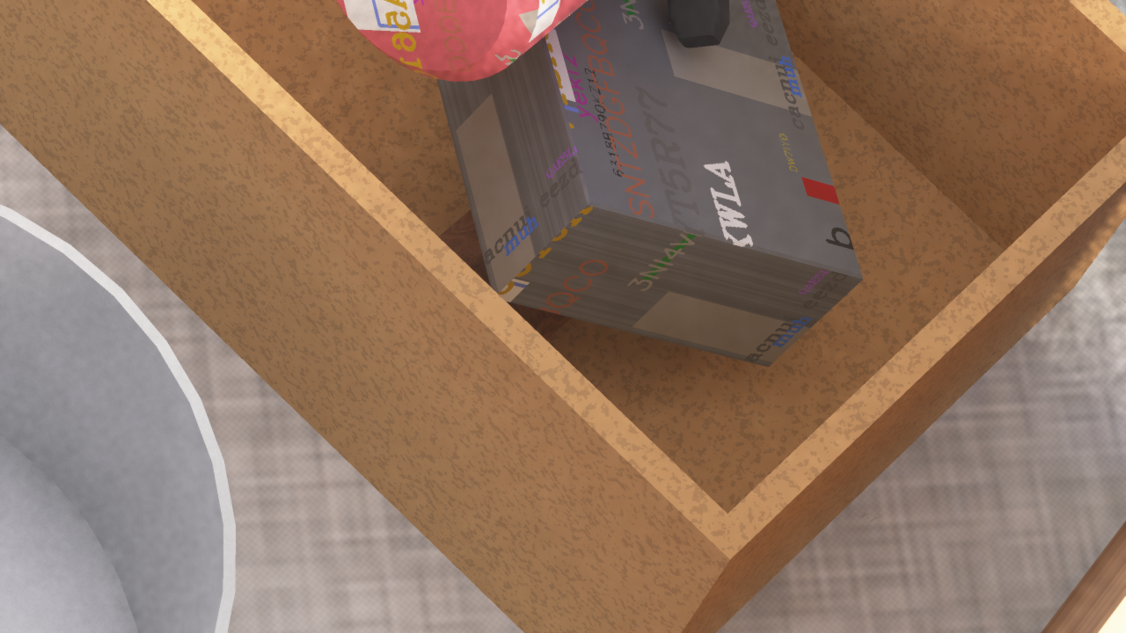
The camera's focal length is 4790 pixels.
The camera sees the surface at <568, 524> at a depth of one hundred twenty-four centimetres.
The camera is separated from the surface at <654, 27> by one hundred thirty-one centimetres.
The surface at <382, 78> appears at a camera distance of one hundred thirty-six centimetres.
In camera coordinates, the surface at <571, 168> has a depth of one hundred twenty-six centimetres.
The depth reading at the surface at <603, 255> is one hundred twenty-seven centimetres.
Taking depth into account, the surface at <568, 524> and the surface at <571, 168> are nine centimetres apart.
